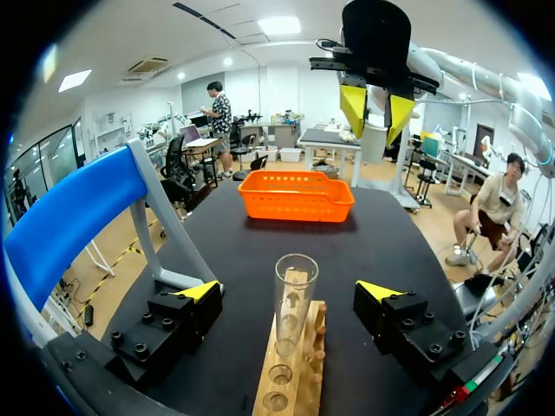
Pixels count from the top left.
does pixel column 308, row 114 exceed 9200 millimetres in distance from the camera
no

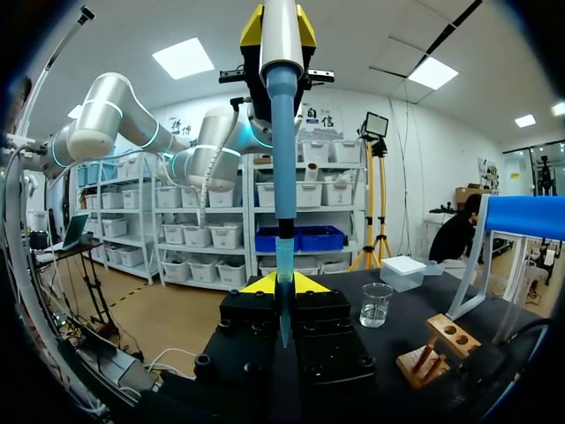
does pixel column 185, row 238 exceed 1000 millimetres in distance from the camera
yes

